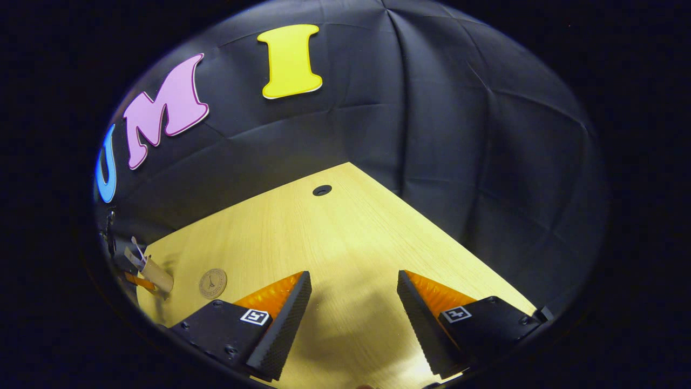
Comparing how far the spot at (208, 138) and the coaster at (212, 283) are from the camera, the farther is the spot at (208, 138).
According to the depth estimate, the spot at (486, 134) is 14.0 in from the camera.
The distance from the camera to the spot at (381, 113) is 19.5 in.
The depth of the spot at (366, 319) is 6.5 in.
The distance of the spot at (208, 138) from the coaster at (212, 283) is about 16.1 in.
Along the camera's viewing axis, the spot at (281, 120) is 16.4 in out.
